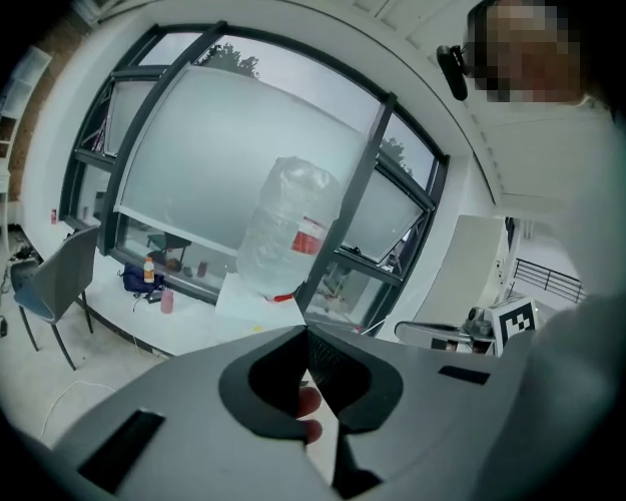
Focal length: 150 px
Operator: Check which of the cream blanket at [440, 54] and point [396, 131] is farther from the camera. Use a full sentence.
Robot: No cream blanket in view, so I can't say.
Operator: Where in the image do you see a bottle, and how far from the camera (in inches)?
Robot: [285, 229], 15.7 inches
